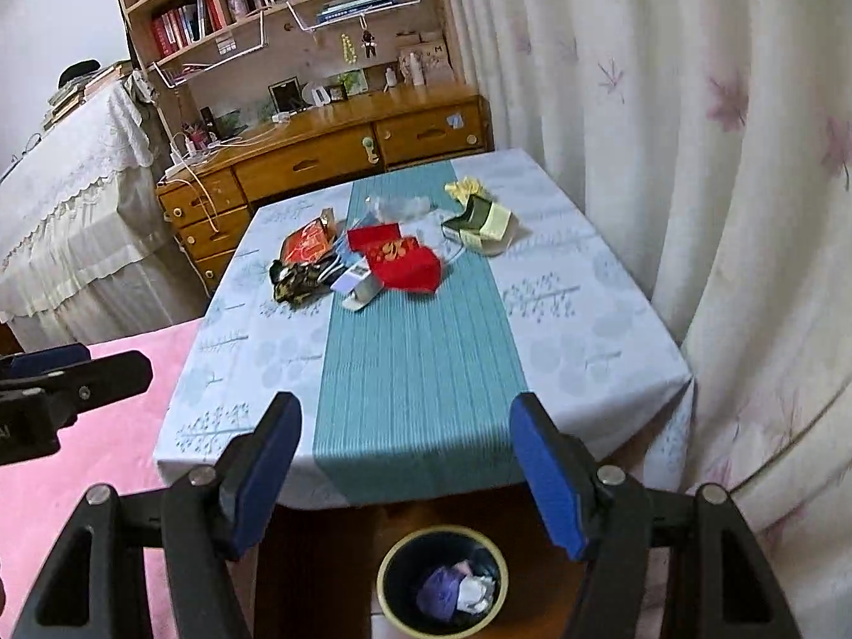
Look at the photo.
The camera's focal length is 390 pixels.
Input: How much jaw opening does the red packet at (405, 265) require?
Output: About 10.1 cm.
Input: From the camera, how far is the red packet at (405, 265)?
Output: About 52.4 cm.
